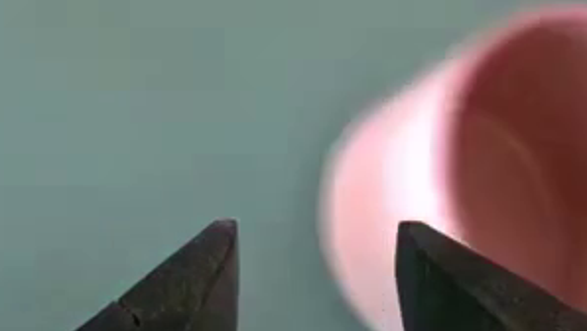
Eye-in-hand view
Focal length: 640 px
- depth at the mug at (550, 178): 24.3 centimetres.
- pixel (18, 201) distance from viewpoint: 20.1 centimetres.
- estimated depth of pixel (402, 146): 17.8 centimetres.
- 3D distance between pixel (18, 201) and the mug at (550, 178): 18.9 centimetres.
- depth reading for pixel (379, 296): 20.6 centimetres.
